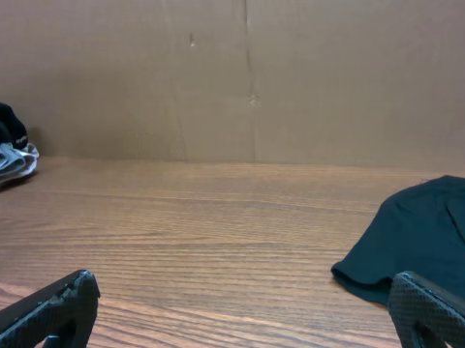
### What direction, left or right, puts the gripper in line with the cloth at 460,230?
Right

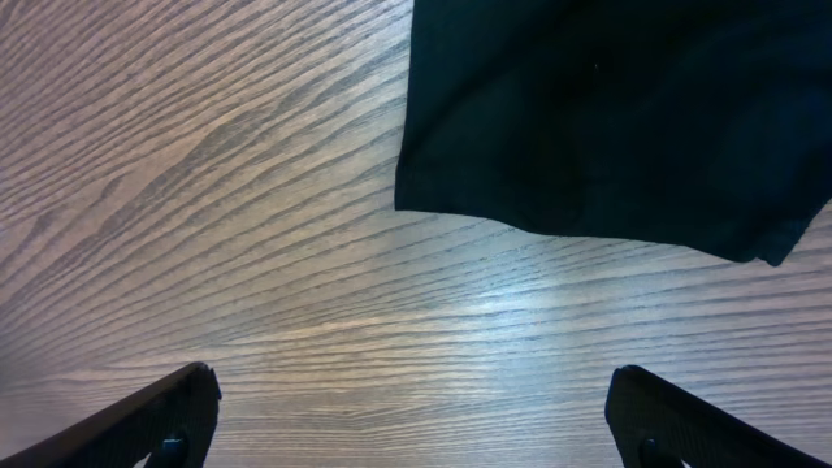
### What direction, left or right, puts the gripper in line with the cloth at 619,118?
Right

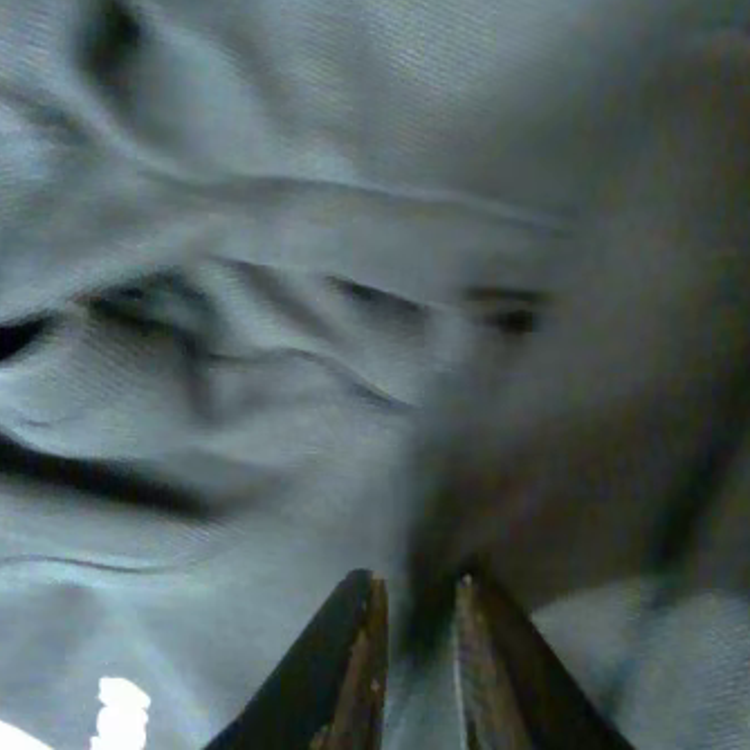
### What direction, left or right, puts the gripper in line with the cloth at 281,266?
Left

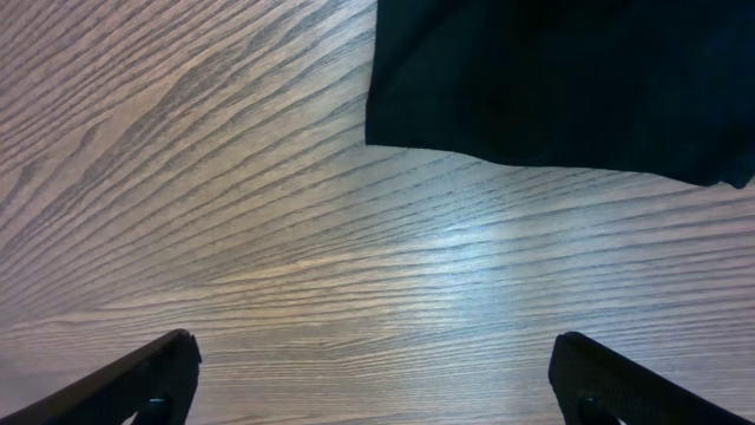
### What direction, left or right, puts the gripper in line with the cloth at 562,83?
Right

